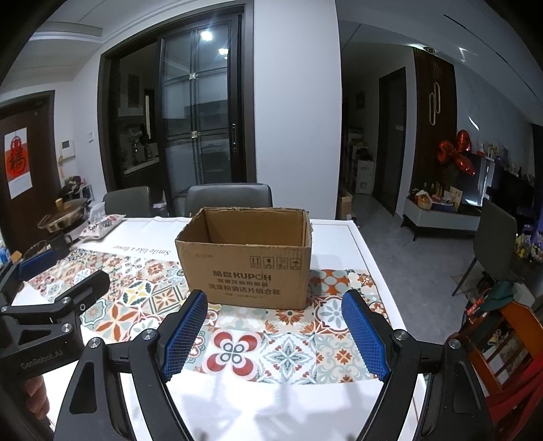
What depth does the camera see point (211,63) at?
It's 1.135 metres away.

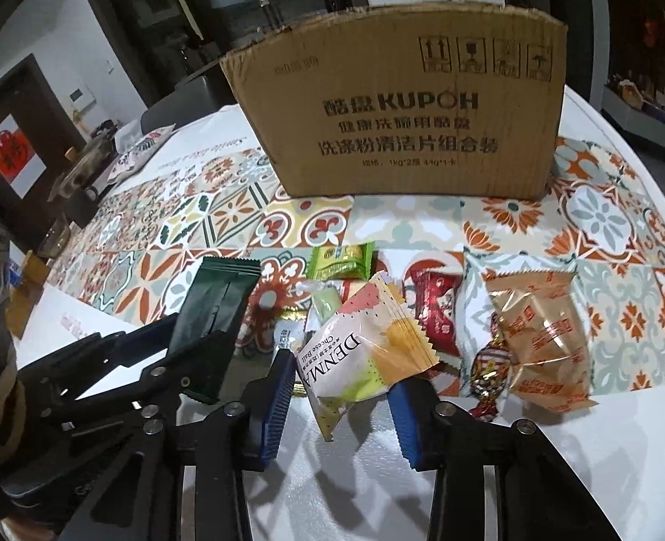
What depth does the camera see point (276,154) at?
It's 0.217 metres away.

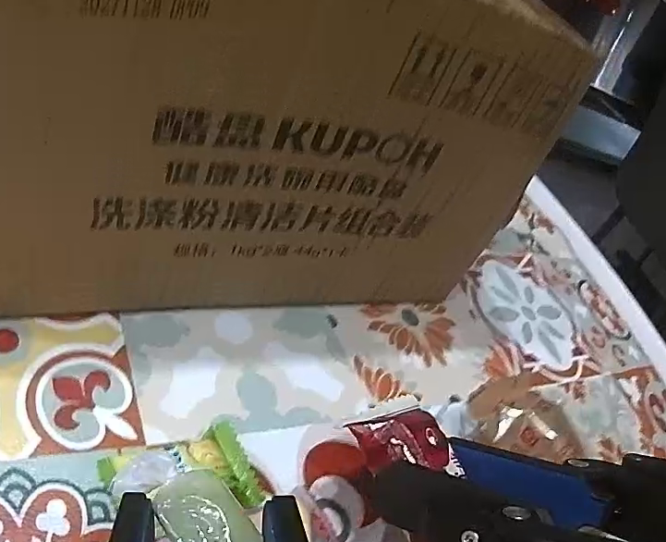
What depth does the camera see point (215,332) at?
It's 0.220 metres away.

